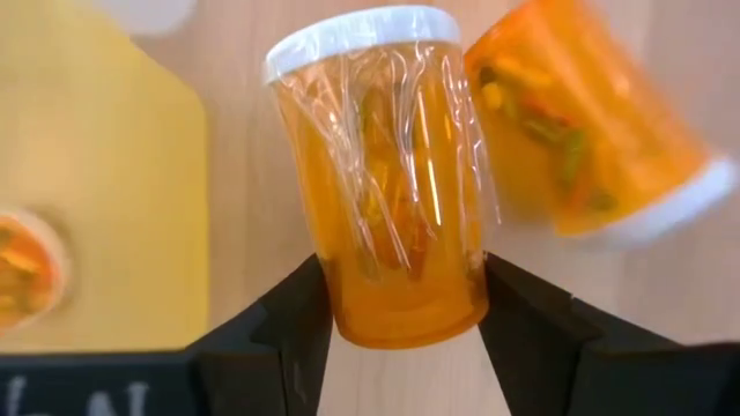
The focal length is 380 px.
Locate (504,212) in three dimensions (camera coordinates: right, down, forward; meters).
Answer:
(0.047, 0.001, 0.130)

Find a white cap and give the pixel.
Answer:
(363, 31)

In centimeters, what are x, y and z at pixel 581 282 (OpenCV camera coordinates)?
(7.4, 2.6, 13.0)

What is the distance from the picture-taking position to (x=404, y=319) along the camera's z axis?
85mm

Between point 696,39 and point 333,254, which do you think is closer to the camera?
point 333,254

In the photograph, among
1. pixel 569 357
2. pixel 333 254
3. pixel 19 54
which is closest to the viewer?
pixel 569 357

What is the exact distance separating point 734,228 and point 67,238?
240 millimetres

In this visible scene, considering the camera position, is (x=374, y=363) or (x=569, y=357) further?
(x=374, y=363)

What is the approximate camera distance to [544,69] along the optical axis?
0.10 m

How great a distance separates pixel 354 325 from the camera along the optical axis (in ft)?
0.28

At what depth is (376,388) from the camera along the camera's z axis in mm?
139

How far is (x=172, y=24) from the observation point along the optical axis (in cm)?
13.3

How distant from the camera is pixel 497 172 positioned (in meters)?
0.12

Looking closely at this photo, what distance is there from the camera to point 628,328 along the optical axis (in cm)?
6.5

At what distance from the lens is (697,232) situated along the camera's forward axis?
12.5cm

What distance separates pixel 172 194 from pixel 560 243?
14.1 centimetres

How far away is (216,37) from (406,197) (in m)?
0.10

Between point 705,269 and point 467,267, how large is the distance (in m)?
0.10
